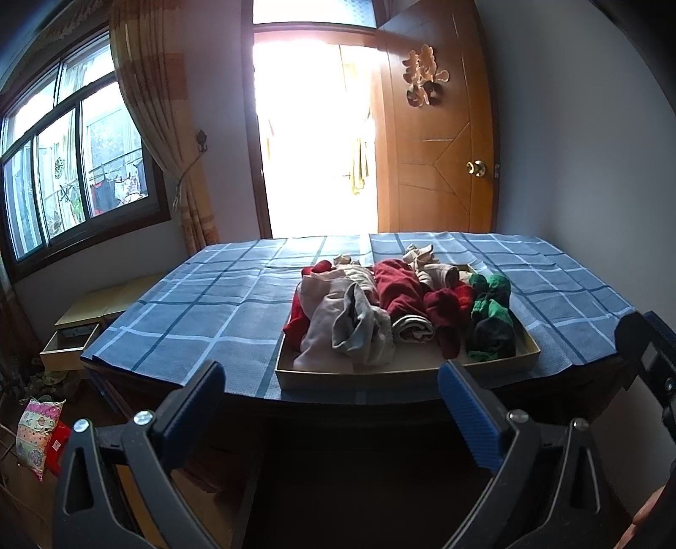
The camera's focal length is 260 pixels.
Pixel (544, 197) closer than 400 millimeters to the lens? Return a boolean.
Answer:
False
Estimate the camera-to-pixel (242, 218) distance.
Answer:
1232 millimeters
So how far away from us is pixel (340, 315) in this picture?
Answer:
246 millimeters
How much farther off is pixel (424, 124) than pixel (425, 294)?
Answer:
611 millimeters
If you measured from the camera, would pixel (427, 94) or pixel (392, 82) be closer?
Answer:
Pixel (427, 94)
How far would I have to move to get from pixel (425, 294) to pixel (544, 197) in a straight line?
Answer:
710 millimeters
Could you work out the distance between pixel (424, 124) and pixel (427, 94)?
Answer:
147 millimeters
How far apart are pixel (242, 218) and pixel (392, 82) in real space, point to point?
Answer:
1056 millimeters
